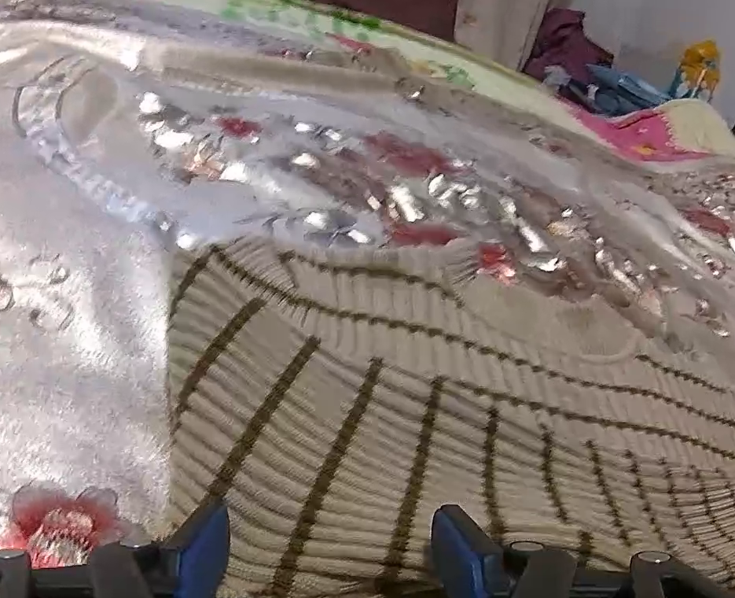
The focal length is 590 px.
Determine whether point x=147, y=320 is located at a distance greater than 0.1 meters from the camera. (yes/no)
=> yes
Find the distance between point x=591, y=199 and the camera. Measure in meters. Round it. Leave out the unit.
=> 0.64
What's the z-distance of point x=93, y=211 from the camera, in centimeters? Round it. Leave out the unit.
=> 26
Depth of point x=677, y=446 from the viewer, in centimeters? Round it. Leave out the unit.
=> 28
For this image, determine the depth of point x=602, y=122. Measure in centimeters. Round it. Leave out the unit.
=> 121
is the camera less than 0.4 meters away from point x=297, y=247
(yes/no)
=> yes
